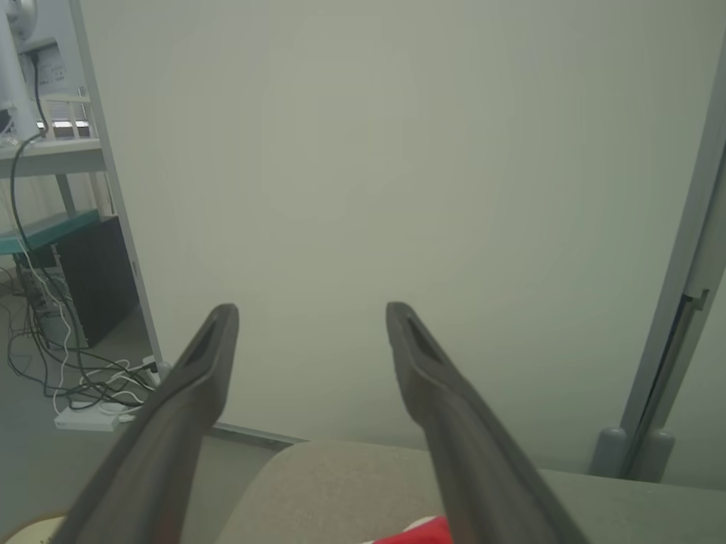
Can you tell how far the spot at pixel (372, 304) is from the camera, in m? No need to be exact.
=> 0.68 m
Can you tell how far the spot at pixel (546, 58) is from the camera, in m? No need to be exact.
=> 0.52 m
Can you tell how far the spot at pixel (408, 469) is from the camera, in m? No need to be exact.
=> 0.44 m
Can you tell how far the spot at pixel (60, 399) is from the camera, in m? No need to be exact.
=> 1.03 m
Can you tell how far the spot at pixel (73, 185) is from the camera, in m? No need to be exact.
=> 1.46 m
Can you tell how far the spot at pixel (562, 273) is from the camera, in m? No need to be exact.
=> 0.60 m
